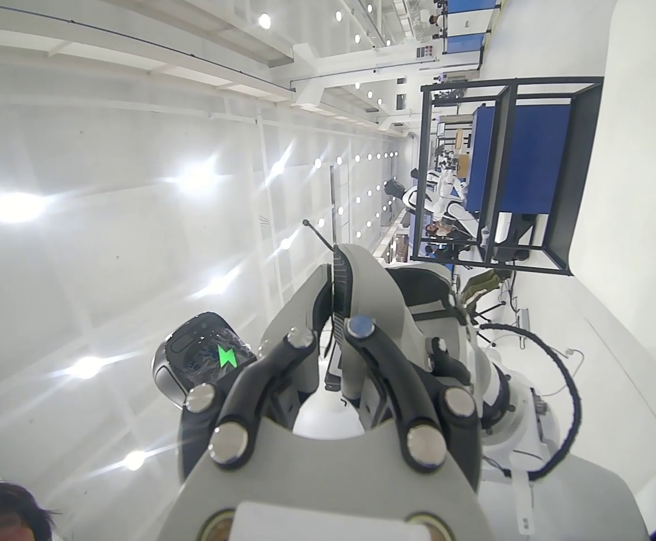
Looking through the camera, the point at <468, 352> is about 0.19 m away.
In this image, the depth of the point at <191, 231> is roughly 5.05 m.
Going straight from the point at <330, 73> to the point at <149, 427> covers 8.25 m.
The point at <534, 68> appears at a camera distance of 2.52 m.
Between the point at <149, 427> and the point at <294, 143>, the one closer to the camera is the point at <149, 427>.
